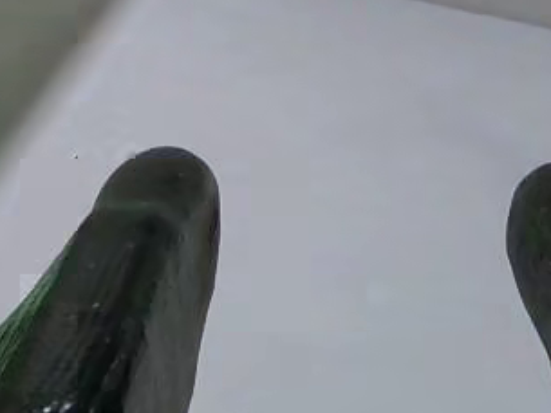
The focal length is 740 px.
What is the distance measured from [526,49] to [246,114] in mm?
457

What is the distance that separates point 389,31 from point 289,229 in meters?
0.453

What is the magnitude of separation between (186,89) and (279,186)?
115mm

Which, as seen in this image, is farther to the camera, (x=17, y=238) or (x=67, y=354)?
(x=17, y=238)

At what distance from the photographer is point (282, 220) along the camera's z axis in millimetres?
345

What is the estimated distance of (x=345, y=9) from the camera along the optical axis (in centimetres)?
77.0

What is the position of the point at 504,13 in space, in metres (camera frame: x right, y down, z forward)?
(0.287, -0.240, 0.871)

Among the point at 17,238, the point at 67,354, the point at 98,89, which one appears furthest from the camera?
the point at 98,89

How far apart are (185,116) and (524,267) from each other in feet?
1.108

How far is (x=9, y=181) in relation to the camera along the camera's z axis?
0.324 metres

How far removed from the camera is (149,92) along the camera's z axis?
43.5 cm

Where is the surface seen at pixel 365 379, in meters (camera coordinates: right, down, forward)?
(0.033, 0.063, 0.269)

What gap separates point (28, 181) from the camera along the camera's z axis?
32.7 cm

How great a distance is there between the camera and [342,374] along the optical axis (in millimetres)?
269

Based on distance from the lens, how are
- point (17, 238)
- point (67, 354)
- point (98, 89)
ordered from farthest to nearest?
point (98, 89)
point (17, 238)
point (67, 354)

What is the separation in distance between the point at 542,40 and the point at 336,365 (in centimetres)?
66.6

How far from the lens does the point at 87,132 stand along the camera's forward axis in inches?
14.91

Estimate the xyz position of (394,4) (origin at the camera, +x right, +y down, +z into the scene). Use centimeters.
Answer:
(13.9, -23.4, 81.8)

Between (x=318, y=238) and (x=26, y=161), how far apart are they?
140mm

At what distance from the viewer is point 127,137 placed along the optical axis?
382 mm

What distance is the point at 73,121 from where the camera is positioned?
38.5 cm
